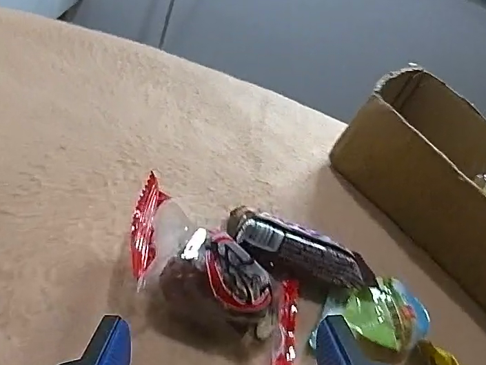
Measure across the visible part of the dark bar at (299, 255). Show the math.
Physical span ≈ 2.4 cm
Opposite edges: (291, 277), (310, 229)
Span in pixels = sqrt((310 - 291)^2 + (277 - 229)^2) = 52 px
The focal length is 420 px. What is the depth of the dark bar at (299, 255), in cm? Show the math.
Distance = focal length * physical span / span in pixels = 420 * 2.4 / 52 = 19.4 cm
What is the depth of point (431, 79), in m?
0.353
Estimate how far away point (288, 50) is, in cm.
69.3
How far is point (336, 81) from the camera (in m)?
0.724
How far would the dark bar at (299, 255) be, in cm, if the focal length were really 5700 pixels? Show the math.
Distance = focal length * physical span / span in pixels = 5700 * 2.4 / 52 = 263.1 cm
